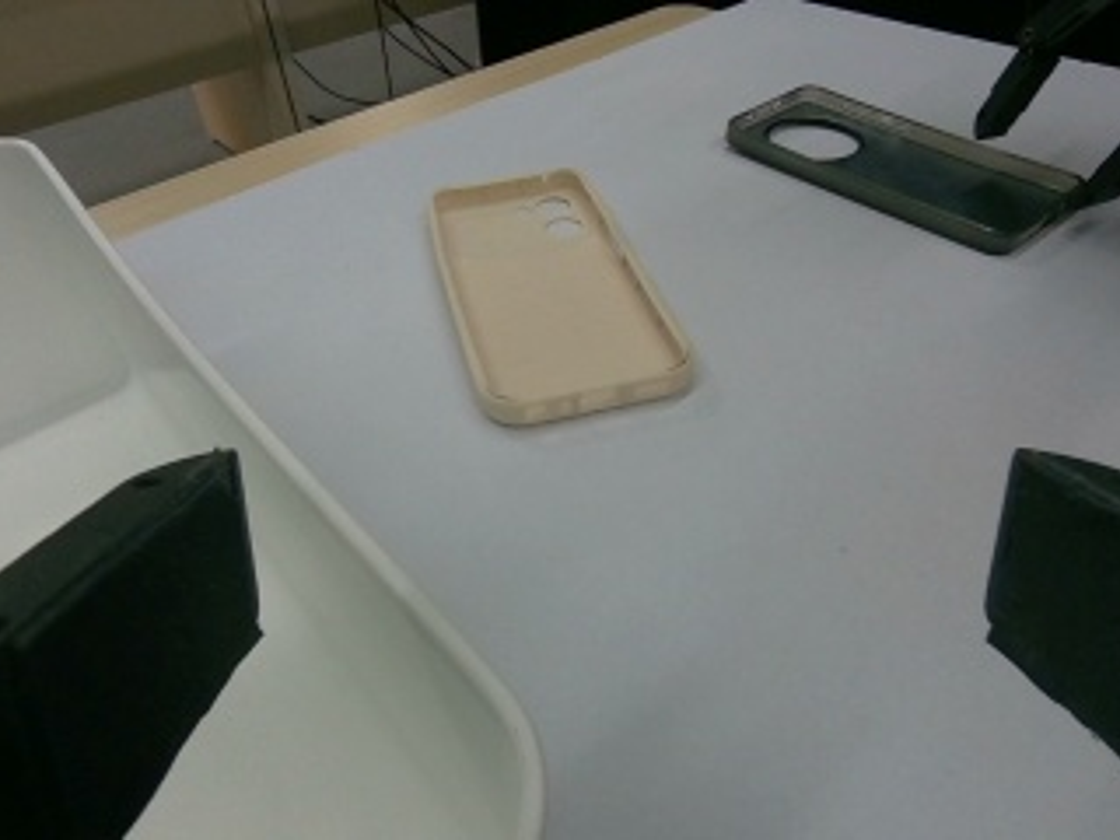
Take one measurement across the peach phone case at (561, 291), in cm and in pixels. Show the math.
Real span ≈ 8.5 cm
Edges: (457, 323), (638, 268)
Span in the image = √((638 − 457)² + (323 − 268)²) = 189 px
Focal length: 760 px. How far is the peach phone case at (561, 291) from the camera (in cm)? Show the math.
Distance = focal length × real span ÷ span in the image = 760 × 8.5 ÷ 189 = 34.2 cm
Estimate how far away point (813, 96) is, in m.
0.458
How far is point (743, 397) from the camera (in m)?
0.278
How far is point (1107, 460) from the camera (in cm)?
25.2
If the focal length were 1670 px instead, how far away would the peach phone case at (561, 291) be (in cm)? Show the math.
Distance = focal length × real span ÷ span in the image = 1670 × 8.5 ÷ 189 = 75.1 cm
